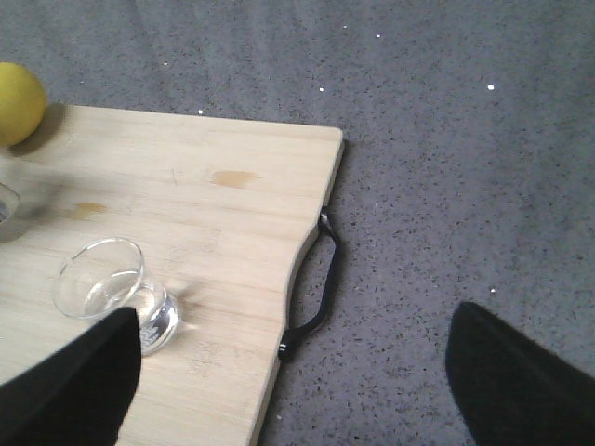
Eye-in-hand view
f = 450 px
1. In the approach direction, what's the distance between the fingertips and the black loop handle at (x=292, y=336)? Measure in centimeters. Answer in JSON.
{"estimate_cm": 13.0}
